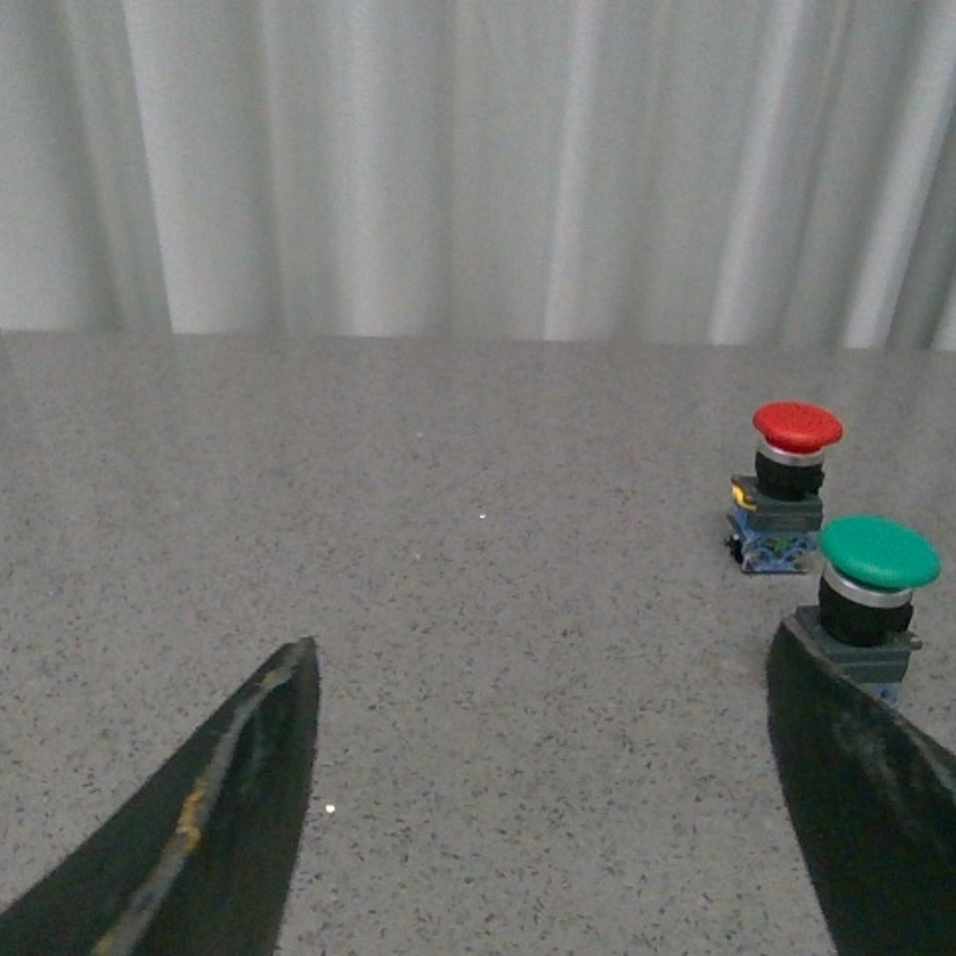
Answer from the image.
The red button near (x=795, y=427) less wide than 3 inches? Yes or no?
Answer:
yes
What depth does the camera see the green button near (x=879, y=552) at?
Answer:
10.4 inches
